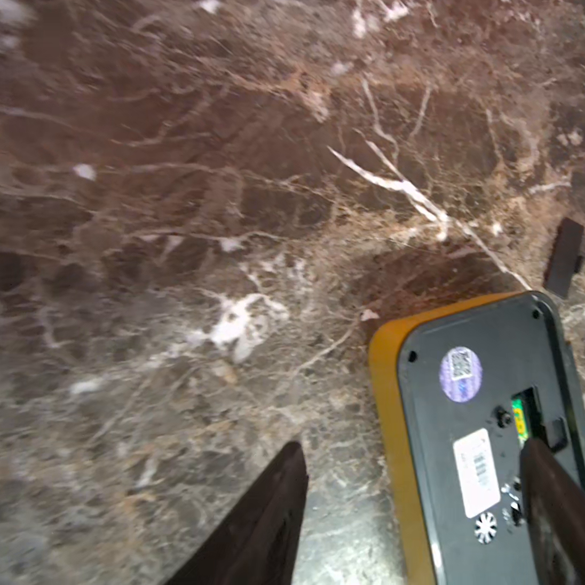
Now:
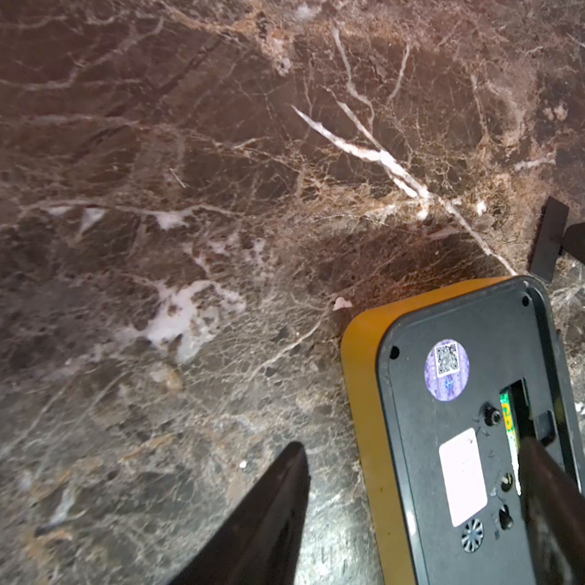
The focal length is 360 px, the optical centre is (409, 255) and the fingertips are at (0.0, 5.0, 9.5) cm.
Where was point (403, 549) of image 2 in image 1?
[422, 537]
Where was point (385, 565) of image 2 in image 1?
[406, 554]
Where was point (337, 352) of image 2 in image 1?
[365, 358]
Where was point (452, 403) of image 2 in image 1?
[466, 404]
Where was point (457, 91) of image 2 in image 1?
[473, 124]
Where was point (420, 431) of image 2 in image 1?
[436, 427]
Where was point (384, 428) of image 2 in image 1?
[404, 424]
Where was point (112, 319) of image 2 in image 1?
[186, 324]
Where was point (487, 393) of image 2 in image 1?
[499, 397]
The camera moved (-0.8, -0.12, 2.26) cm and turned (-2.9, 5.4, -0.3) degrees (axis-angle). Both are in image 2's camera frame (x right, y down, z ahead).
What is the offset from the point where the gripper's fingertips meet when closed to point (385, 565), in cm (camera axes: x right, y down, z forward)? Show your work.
In image 1: (406, 554)
Lens distortion: small
With the camera's turn undone = (406, 554) rotated by (2.9, -5.4, 0.3) degrees = (371, 526)
Parallax in y = 526 - 565 = -39 px
Pixels from centre = 526 - 255 = 271 px
Depth = (focal length * move down - pixels from centre * move ahead) / parallax = (360 * (-0.12) - 271 * 2.26) / (-39) = (-43.2 - 612.46) / (-39) = -655.66 / (-39) = 16.8 cm
Right of the camera: about -1.1 cm
Down from the camera: about 13.6 cm
Offset = (right, down, depth) - fingertips = (-1.1, 13.6, 16.8) - (0.0, 5.0, 9.5) = (-1.1, 8.6, 7.3) cm
Between the fingers? no
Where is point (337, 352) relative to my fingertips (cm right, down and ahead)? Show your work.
In image 1: (365, 358)
Lens distortion: small, but non-square pixels can throw off triangulation
Depth: about 16.4 cm
Right of the camera: about -3.3 cm
Down from the camera: about 4.1 cm
Offset = (right, down, depth) - fingertips = (-3.3, 4.1, 16.4) - (0.0, 5.0, 9.5) = (-3.3, -0.9, 6.9) cm
Between the fingers? no
